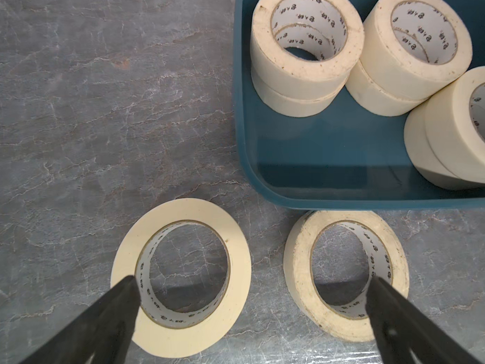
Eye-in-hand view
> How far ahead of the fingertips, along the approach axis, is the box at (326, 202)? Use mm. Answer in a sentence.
In the gripper's forward direction, the gap from the tips to the box at (326, 202) measures 94 millimeters.
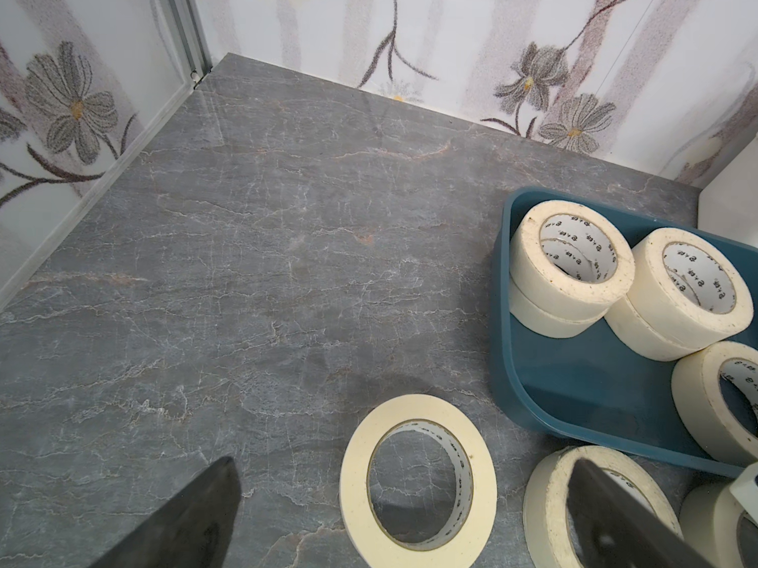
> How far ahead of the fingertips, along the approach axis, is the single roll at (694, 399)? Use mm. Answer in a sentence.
In the gripper's forward direction, the gap from the tips to the single roll at (694, 399) measures 187 millimeters.
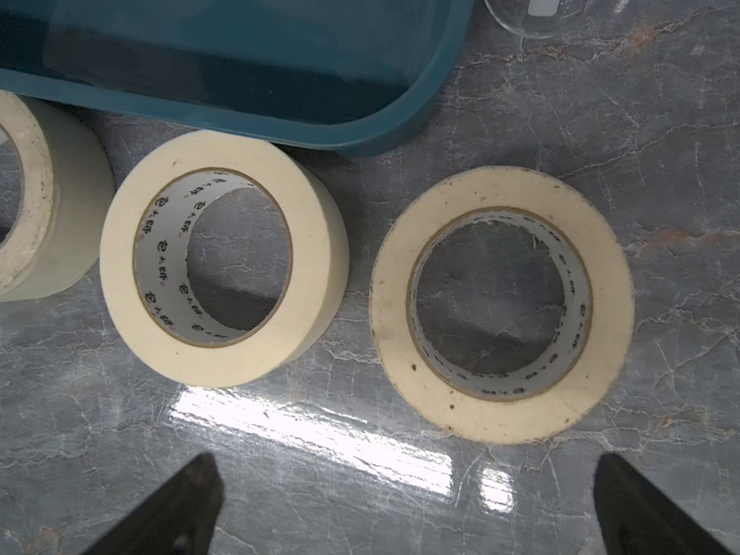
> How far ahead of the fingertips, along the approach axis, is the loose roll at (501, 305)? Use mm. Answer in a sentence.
In the gripper's forward direction, the gap from the tips to the loose roll at (501, 305) measures 111 millimeters.
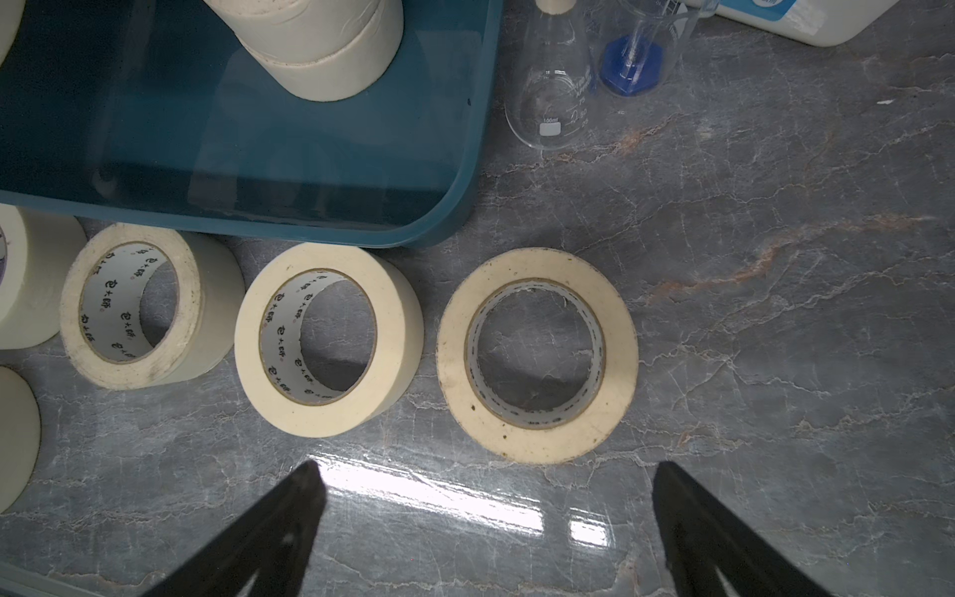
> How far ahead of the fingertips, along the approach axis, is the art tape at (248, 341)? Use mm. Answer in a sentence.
In the gripper's forward direction, the gap from the tips to the art tape at (248, 341) measures 118 millimeters.
